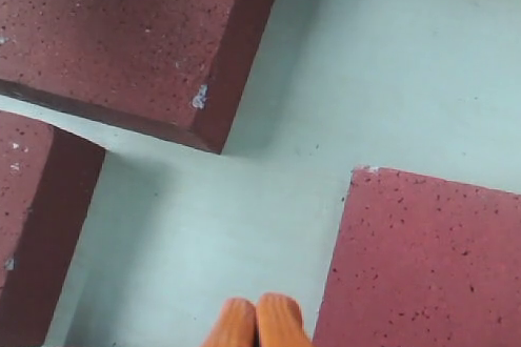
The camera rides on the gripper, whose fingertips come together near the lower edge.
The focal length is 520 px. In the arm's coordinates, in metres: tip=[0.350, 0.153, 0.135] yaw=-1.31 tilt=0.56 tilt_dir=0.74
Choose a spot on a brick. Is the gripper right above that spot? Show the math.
Brick: pixel (11, 180)
Spot straight below the gripper: (321, 305)
Error right in the picture ≈ -0.161 m
Error up in the picture ≈ 0.056 m
Picture right, in the arm's axes = (cos(yaw), sin(yaw)) = (cos(-1.31), sin(-1.31)) = (0.258, -0.966)
Picture up, in the arm's axes = (-sin(yaw), cos(yaw)) = (0.966, 0.258)
Move = error right · picture right + error up · picture up = -0.161 · (0.258, -0.966) + 0.056 · (0.966, 0.258) = (0.013, 0.170) m
Target = tip + move = (0.350, 0.153) + (0.013, 0.170) = (0.363, 0.323) m
Distance to move = √(0.013² + 0.170²) = 0.170 m
Lined up (within 0.02 m)? 0.170 ≥ 0.02, so no
